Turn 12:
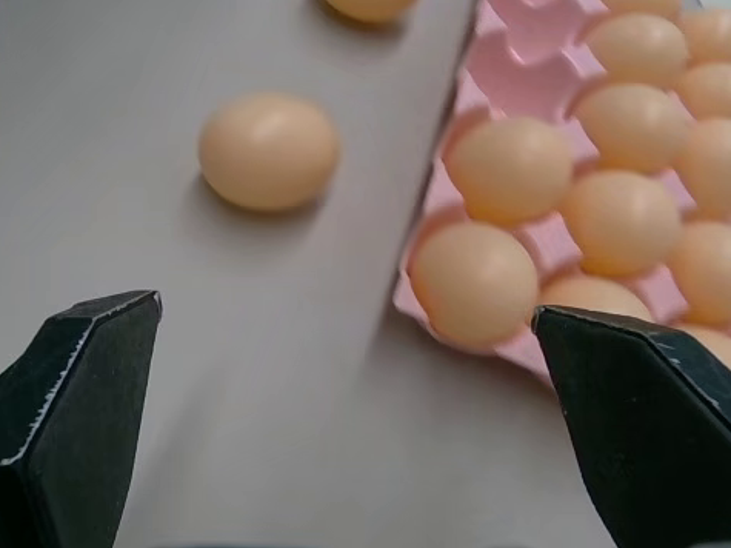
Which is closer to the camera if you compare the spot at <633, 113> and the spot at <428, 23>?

the spot at <633, 113>

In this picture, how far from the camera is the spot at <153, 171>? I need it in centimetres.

approx. 20.8 cm

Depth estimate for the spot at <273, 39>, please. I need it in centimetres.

approx. 25.6 cm

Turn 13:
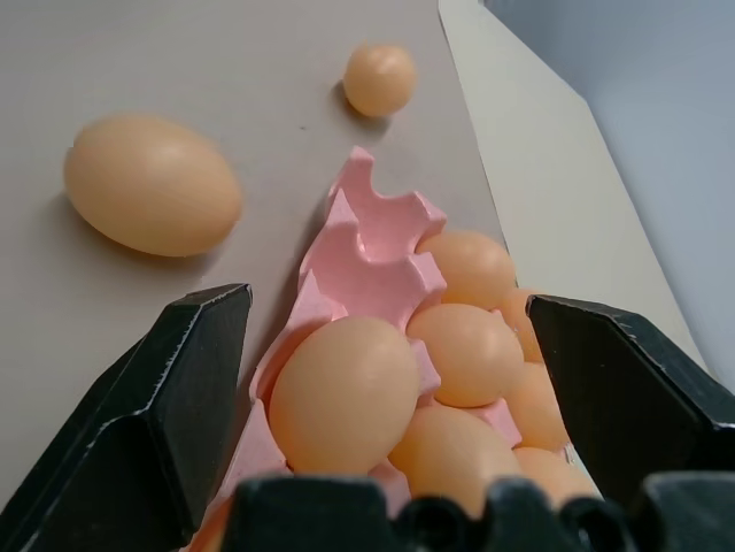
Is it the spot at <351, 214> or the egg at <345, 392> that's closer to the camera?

the egg at <345, 392>

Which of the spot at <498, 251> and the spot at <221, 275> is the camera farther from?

the spot at <498, 251>

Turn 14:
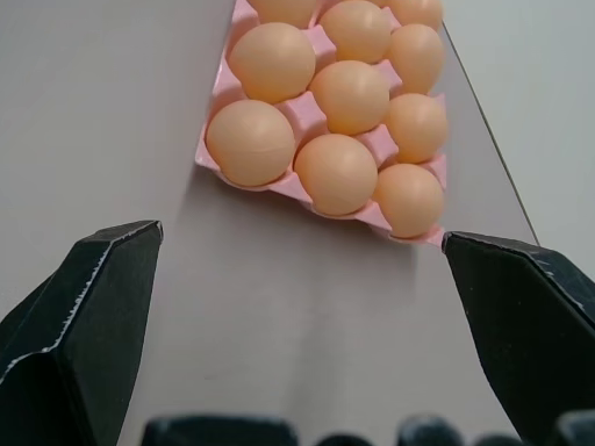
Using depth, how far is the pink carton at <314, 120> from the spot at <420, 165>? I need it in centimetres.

approx. 6.9 cm

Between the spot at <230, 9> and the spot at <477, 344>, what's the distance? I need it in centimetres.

approx. 25.6 cm

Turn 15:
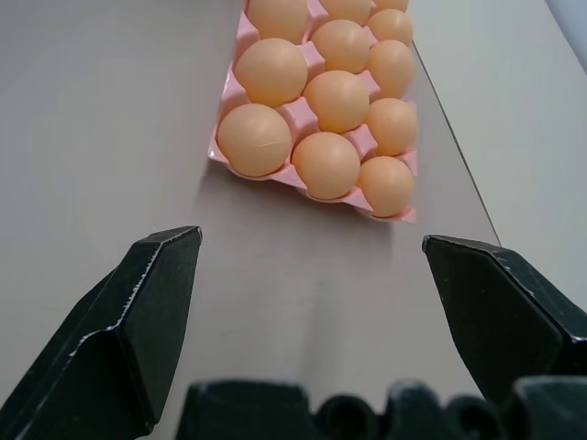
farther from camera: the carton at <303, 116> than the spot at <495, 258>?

yes

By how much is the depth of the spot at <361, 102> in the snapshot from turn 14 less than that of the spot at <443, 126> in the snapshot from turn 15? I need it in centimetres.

9.8 cm

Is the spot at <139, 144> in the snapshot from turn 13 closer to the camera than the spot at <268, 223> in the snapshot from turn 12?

yes

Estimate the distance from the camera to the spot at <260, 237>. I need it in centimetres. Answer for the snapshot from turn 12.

approx. 21.2 cm

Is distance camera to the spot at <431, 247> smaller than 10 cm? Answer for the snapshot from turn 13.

no

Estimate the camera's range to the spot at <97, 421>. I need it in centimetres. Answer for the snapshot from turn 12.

approx. 6.9 cm

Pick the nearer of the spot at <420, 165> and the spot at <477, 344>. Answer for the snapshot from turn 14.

the spot at <477, 344>

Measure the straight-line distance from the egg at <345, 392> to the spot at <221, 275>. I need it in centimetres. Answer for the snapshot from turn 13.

approx. 6.8 cm

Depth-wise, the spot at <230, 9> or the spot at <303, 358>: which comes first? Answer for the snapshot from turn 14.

the spot at <303, 358>

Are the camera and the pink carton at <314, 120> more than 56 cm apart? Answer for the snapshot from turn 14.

no

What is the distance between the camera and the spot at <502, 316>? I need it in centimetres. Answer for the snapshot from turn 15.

approx. 6.9 cm

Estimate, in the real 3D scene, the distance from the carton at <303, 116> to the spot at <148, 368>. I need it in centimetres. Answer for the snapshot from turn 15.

approx. 17.7 cm

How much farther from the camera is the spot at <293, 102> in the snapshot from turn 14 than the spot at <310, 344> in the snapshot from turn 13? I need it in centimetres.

9.7 cm

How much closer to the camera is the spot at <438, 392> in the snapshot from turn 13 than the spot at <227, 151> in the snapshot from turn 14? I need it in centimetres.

3.8 cm

